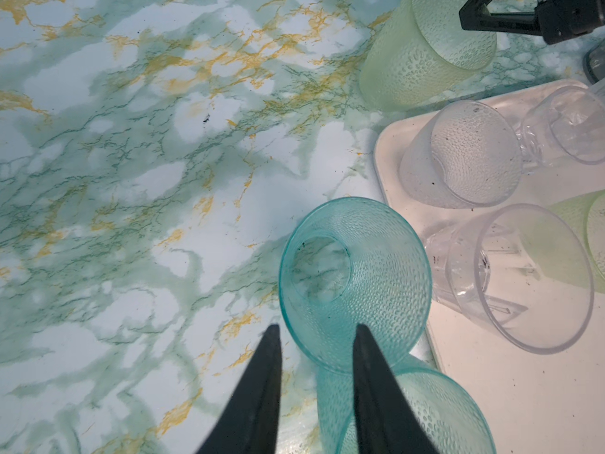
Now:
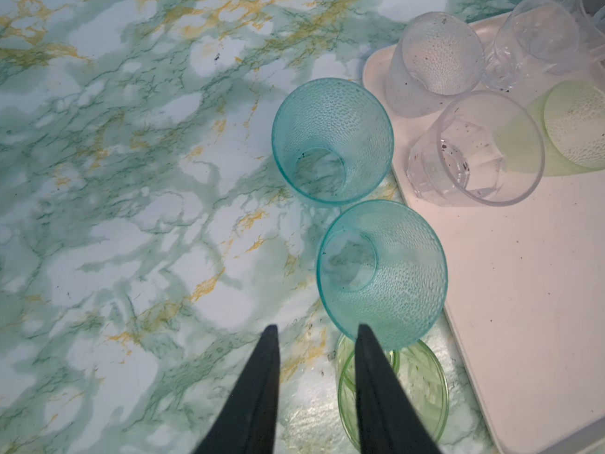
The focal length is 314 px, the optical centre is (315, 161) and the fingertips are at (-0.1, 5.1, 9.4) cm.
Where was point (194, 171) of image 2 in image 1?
[170, 262]
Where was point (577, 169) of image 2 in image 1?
out of view
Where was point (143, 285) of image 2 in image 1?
[96, 415]
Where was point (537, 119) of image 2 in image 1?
[580, 235]
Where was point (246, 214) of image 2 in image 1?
[231, 318]
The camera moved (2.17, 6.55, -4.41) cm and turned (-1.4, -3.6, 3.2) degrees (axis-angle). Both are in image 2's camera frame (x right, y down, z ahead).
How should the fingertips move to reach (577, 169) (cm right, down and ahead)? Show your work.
Same point in image 1: out of view, so can't triangulate
Estimated depth ≈ 25.3 cm
Right of the camera = (x − centre x) × depth ÷ focal length = (577 − 315) × 25.3 ÷ 314 = 21.1 cm
Down from the camera = (y − centre y) × depth ÷ focal length = (169 − 161) × 25.3 ÷ 314 = 0.6 cm
From the fingertips = (right, down, depth) − fingertips = (21.1, 0.6, 25.3) − (-0.1, 5.1, 9.4) = (21.2, -4.5, 15.9) cm
Would closing now pinch that exact spot? no
